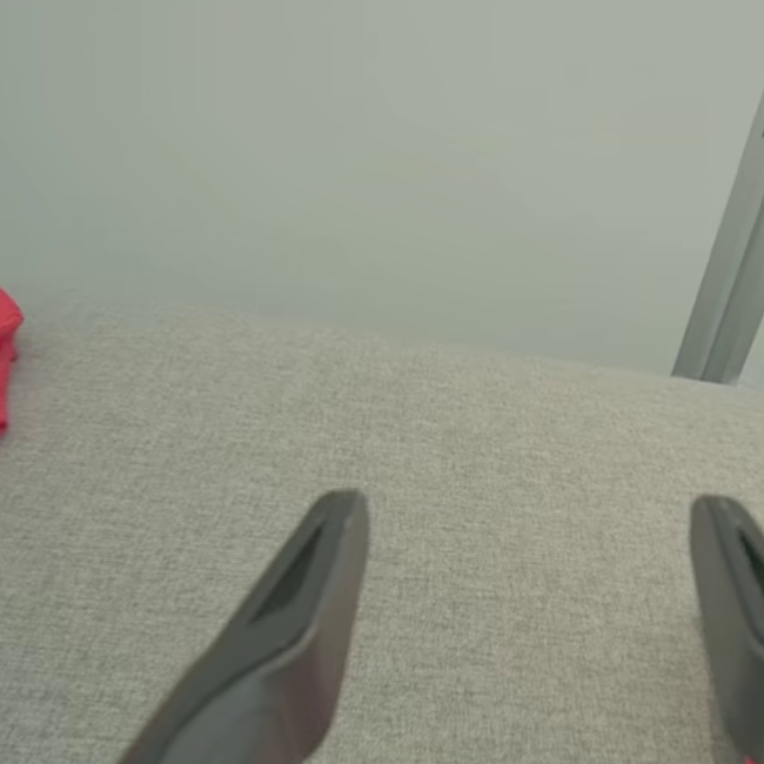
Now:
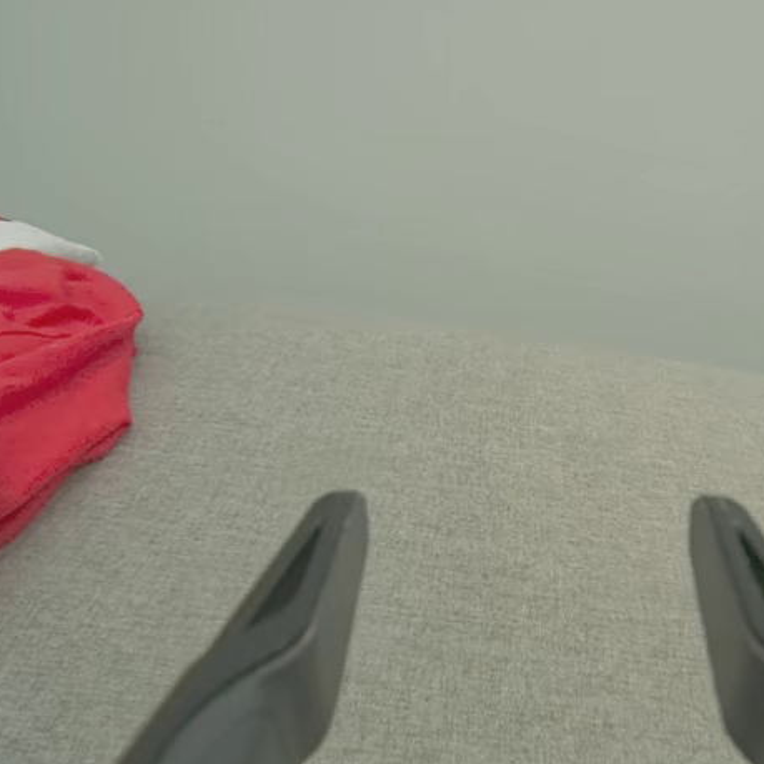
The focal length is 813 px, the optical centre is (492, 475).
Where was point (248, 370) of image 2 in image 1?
[133, 372]
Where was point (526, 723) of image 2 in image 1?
[391, 693]
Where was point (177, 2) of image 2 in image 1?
[67, 10]
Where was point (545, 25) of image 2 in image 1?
[437, 39]
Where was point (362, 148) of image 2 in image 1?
[260, 157]
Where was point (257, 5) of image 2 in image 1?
[150, 15]
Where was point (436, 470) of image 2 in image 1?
[317, 464]
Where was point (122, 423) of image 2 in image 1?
out of view
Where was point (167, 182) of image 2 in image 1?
[61, 190]
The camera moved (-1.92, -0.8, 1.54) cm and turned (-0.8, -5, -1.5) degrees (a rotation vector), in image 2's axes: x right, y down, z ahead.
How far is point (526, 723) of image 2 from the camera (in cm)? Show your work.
Same point in image 1: (391, 693)
Lens distortion: small
With the camera's turn undone = (391, 693) rotated by (0.8, 5, 1.5) degrees = (457, 678)
Shift in x = 457 − 526 = -69 px
Pixels from centre = 457 − 492 = -35 px
Depth = (focal length × move right − pixels from centre × move ahead) ÷ shift = (813 × (-1.92) − (-35) × 1.54) ÷ (-69) = (-1560.96 − (-53.9)) ÷ (-69) = -1507.06 ÷ (-69) = 21.8 cm
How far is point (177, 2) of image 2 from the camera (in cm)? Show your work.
Same point in image 1: (67, 10)
Lens distortion: too large to triangulate
Depth by eye ≈ 61.5 cm
